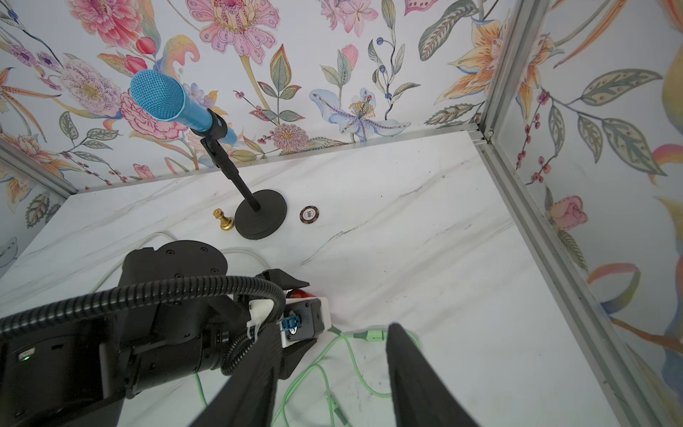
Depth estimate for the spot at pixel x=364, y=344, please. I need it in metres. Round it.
about 0.34m
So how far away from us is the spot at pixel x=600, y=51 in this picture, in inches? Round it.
about 12in
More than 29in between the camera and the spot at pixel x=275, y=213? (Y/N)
N
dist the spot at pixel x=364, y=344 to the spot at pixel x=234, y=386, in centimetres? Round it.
about 31cm
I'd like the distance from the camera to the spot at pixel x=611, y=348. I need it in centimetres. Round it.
about 30cm
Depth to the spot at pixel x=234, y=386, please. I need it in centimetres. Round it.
about 6cm
